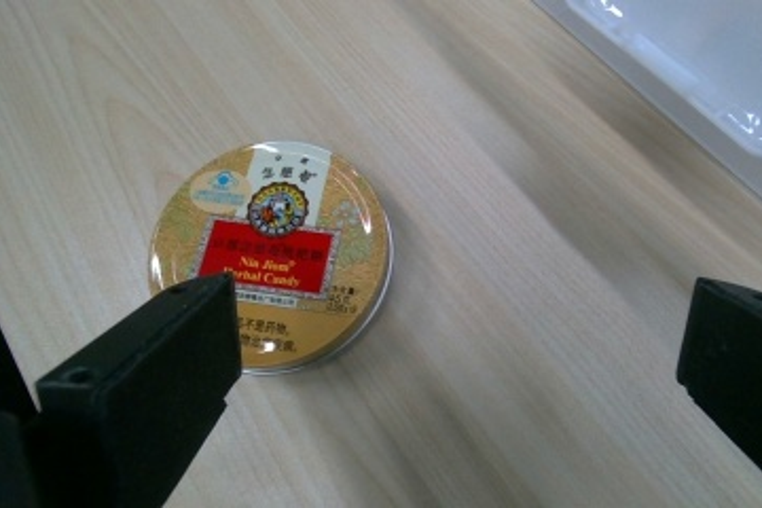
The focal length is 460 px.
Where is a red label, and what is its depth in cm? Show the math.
Pixel: (280, 263)
Edge pixels: (207, 249), (327, 264)
Apparent span = sqrt((327 - 207)^2 + (264 - 249)^2) = 121 px
Physical span ≈ 3.5 cm
Depth = focal length * physical span / apparent span = 460 * 3.5 / 121 = 13.3 cm
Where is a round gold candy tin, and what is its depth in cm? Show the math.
Pixel: (274, 219)
Edge pixels: (192, 176), (366, 325)
Apparent span = sqrt((366 - 192)^2 + (325 - 176)^2) = 229 px
Physical span ≈ 7.0 cm
Depth = focal length * physical span / apparent span = 460 * 7.0 / 229 = 14.1 cm
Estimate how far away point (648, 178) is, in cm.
16.0
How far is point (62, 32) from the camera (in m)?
0.193
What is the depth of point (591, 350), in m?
0.141
